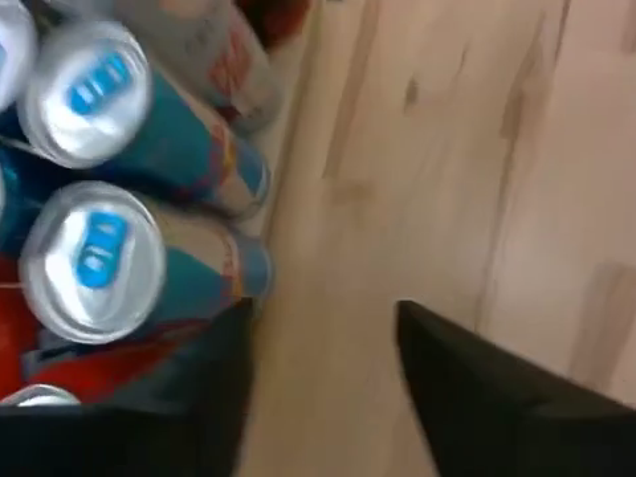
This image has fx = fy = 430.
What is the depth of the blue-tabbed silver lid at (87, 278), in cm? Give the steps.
True span ≈ 5.4 cm
Edges: (59, 336), (130, 193)
Apparent span = sqrt((130 - 59)^2 + (336 - 193)^2) = 160 px
Distance from the camera = focal length * true span / apparent span = 430 * 5.4 / 160 = 14.5 cm
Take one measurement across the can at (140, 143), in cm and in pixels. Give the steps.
True span ≈ 8.7 cm
Edges: (43, 53), (205, 203)
Apparent span = sqrt((205 - 43)^2 + (203 - 53)^2) = 221 px
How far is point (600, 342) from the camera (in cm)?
25.4
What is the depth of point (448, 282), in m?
0.280
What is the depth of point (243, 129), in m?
0.256
